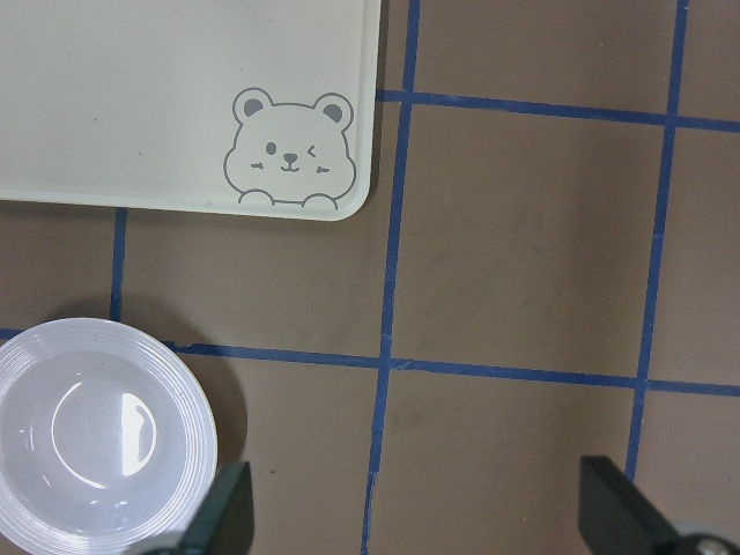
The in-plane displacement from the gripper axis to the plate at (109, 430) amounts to 25 cm to the left and 12 cm down.
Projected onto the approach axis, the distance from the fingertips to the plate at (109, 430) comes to 31 cm.
